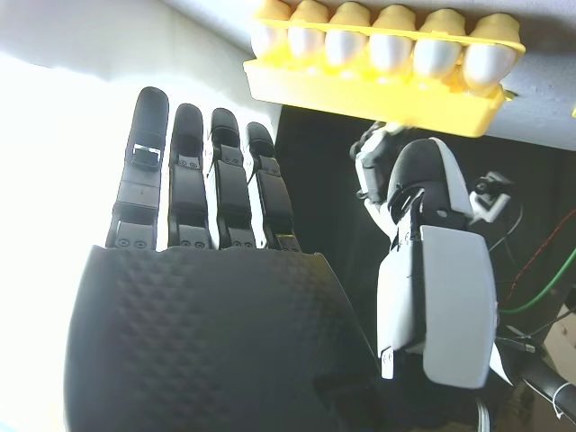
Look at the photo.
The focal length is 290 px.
What's the distance to the surface at <137, 53> from the camera position?

388 mm.

Say the depth of the surface at <138, 67>.

393 mm.

how far away is the surface at <490, 147> from the camera in this shot

589 mm.

the depth at the surface at <218, 47>?

477 mm.

Looking at this photo, what's the depth of the surface at <364, 36>?

269 mm.

How far off is the surface at <446, 19> from whoever took this picture?

236 mm.

